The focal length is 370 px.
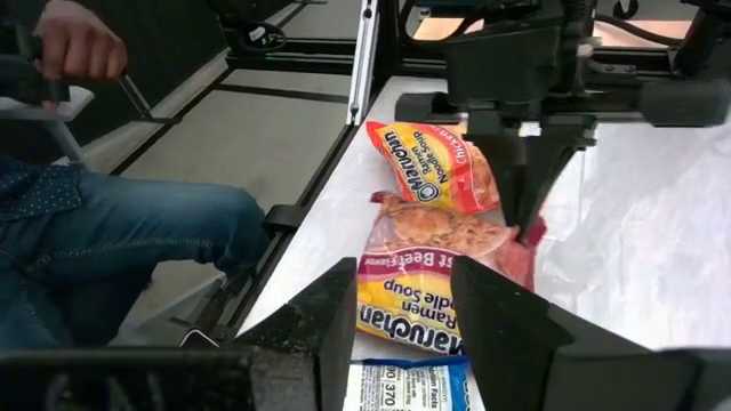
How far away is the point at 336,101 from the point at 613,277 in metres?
1.870

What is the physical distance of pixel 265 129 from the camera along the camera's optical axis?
1923 mm

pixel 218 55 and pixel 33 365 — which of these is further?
pixel 218 55

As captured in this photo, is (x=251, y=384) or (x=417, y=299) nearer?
(x=251, y=384)

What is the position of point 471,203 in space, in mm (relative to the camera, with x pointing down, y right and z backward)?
(-4, 88, -313)

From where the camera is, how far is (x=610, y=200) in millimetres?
322

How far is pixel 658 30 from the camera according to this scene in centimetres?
45.9

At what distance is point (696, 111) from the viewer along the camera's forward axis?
16.6cm

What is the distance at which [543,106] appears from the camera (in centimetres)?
21.7

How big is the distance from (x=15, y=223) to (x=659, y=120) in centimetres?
60.8

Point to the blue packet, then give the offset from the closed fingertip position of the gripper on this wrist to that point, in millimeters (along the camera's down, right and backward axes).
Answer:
(417, 387), offset (87, 19, -109)

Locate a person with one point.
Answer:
(103, 228)

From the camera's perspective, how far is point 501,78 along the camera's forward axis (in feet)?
0.601

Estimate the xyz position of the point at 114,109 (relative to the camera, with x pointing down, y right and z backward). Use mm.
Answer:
(-552, -1401, -2036)

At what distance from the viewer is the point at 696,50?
376 mm

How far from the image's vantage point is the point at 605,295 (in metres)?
0.268

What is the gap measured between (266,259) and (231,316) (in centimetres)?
5.8

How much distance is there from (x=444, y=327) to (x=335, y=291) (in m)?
0.175

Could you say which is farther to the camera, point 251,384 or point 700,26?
point 700,26
